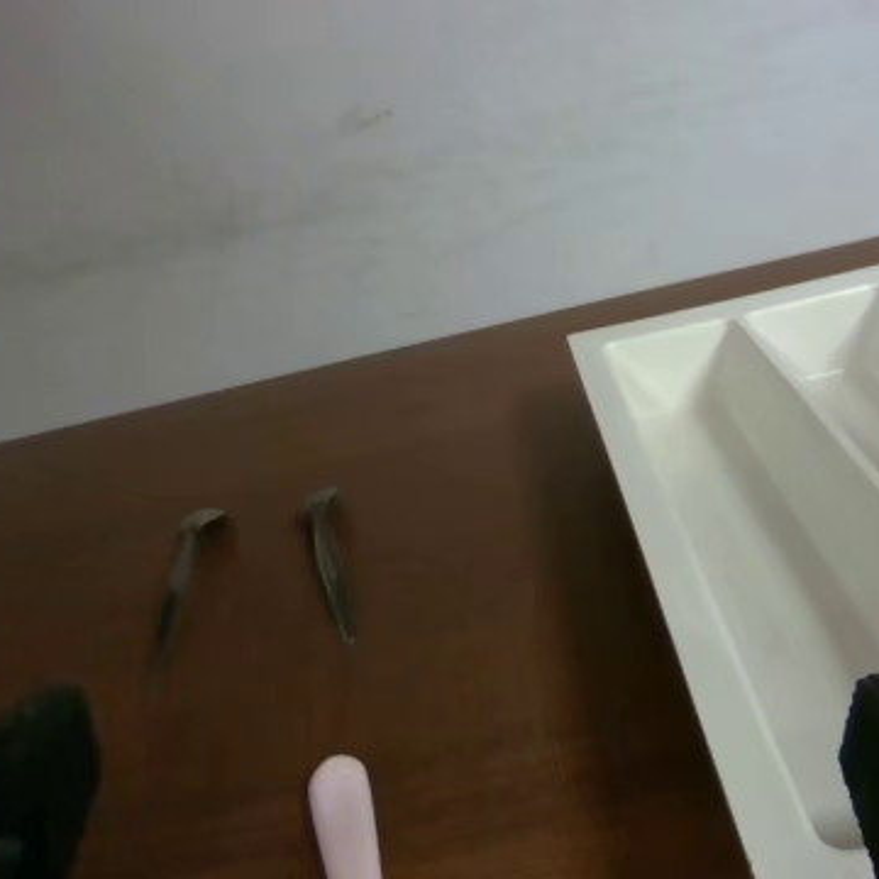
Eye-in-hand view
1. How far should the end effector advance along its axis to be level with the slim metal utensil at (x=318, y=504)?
Approx. 323 millimeters.
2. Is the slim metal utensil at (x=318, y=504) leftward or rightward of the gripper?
Going by the photo, left.
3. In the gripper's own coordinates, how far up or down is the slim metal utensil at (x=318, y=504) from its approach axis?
You'd move 161 millimeters down.
